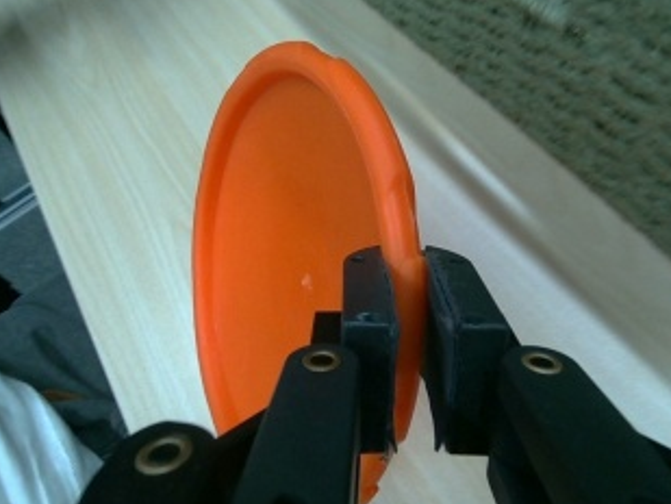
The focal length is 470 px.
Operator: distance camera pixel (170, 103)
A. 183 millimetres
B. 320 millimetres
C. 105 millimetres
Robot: B.
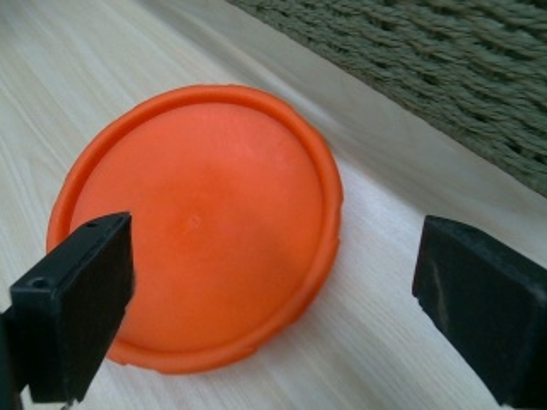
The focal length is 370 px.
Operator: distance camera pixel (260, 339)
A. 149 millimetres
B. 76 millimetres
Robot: A.
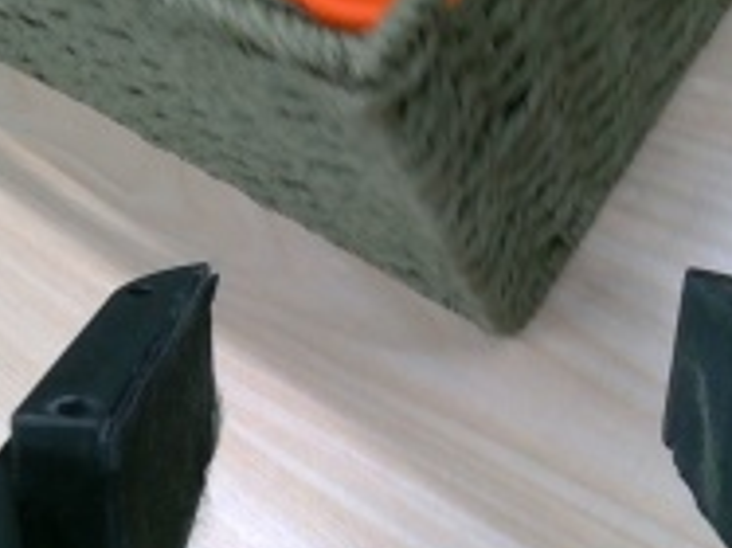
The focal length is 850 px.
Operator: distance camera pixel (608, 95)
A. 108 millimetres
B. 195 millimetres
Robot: B.
